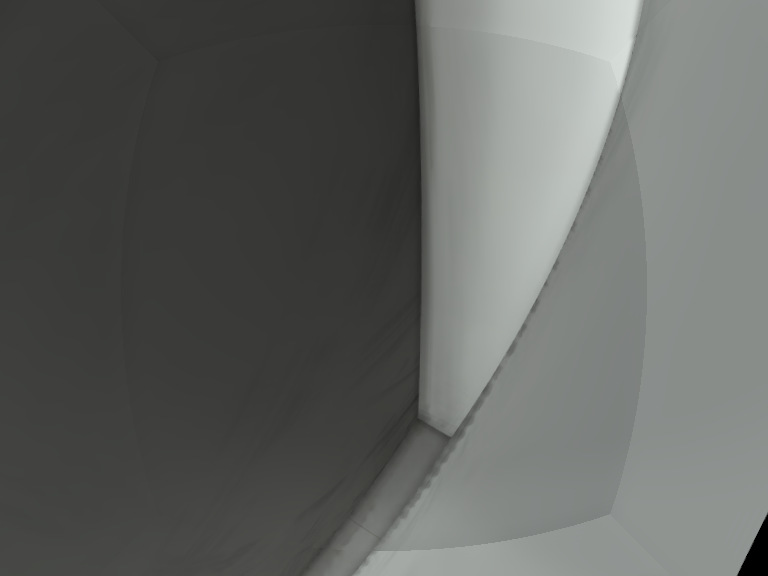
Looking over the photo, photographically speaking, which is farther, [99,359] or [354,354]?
[354,354]

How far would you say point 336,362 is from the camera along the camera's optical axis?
1.186 ft

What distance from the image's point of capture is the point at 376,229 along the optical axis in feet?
1.005

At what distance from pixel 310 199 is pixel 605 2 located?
0.769 ft

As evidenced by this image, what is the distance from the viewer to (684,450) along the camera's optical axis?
14mm

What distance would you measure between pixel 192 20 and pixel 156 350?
6.36 inches

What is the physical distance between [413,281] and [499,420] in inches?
13.41

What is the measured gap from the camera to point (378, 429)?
72.9cm

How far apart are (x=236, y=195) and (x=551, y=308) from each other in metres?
0.171

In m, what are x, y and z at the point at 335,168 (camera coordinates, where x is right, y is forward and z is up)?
(-0.033, 0.217, 0.082)

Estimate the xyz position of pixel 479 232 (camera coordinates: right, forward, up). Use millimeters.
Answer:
(103, 347, 60)

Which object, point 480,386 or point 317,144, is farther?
point 480,386

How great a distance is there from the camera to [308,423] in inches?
14.54

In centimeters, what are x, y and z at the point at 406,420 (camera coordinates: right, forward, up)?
(7.4, 104.6, -43.7)

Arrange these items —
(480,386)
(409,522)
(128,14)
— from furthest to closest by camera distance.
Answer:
(480,386) → (409,522) → (128,14)

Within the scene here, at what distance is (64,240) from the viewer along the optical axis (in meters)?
0.087

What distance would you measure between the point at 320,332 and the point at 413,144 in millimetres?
195

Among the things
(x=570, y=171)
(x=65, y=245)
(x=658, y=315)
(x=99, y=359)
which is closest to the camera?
(x=658, y=315)

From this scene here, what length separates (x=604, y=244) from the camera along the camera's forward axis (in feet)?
0.262

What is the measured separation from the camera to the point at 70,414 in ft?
0.352

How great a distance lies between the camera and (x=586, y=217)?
0.160 meters

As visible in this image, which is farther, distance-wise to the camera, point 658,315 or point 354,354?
point 354,354

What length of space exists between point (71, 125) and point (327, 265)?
0.679 feet
